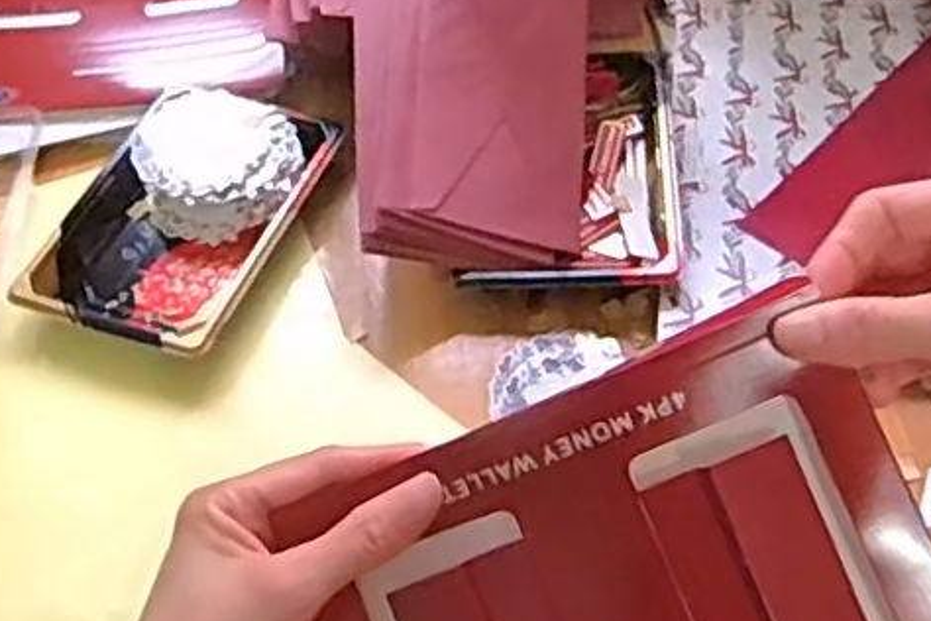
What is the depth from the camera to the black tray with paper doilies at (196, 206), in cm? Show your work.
Edges: (13, 302), (339, 127)
Actual span parallel to the image plane ~ 19.4 cm
Apparent span = sqrt((339 - 13)**2 + (302 - 127)**2) = 370 px
Focal length ~ 1110 px
Distance = focal length * actual span / apparent span = 1110 * 19.4 / 370 = 58.2 cm
